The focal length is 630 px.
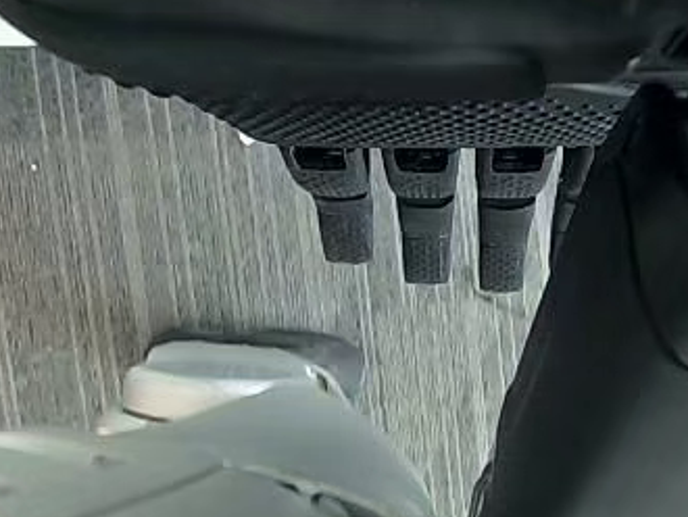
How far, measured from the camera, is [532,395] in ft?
0.239

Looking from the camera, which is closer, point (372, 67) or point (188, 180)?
point (372, 67)

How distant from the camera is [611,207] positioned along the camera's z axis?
5.9 centimetres

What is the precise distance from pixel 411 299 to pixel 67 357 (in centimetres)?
32.9

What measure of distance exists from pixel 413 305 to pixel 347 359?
7.7cm

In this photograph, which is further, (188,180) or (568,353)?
(188,180)

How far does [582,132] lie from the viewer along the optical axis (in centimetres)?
8.5

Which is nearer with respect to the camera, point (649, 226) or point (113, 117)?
point (649, 226)

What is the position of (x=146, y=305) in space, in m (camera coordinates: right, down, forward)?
(-0.183, 0.045, 0.655)

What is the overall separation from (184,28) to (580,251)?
0.043m

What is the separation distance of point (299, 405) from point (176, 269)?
52.1cm

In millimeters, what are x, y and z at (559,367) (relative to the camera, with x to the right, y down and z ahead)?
(24, 12, 67)

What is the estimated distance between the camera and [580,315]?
0.208ft

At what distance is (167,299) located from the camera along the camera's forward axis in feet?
2.150

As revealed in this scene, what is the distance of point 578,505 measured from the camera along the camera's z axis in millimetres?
69

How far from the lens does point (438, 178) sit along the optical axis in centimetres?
15.4

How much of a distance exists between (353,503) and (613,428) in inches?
2.40

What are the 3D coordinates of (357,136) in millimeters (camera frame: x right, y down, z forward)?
(2, -18, 96)

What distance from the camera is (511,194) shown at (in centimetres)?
15.0

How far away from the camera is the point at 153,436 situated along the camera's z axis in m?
0.130

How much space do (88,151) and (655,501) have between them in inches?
25.47
